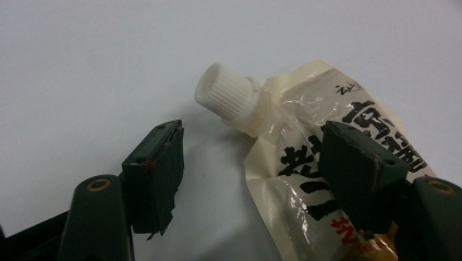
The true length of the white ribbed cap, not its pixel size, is 0.023 m.
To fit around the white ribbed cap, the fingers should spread 0.016 m.
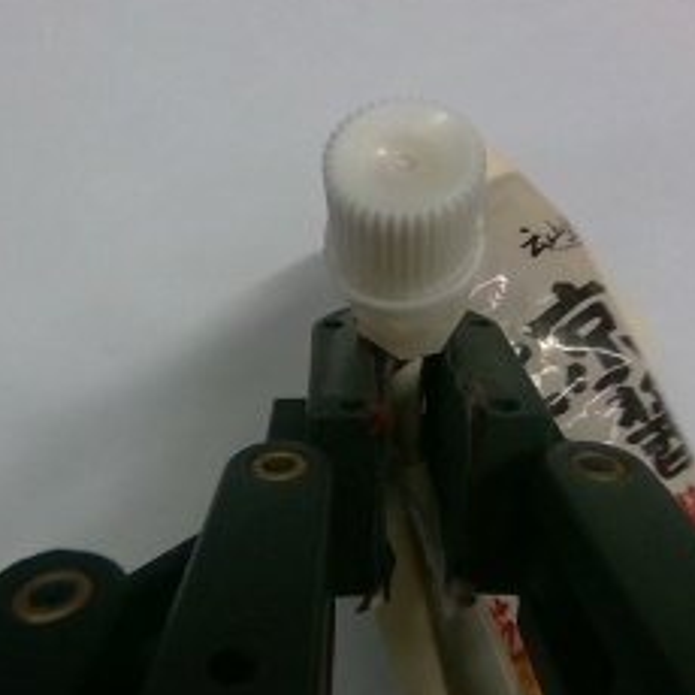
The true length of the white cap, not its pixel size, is 0.034 m.
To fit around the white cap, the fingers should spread 0.018 m.
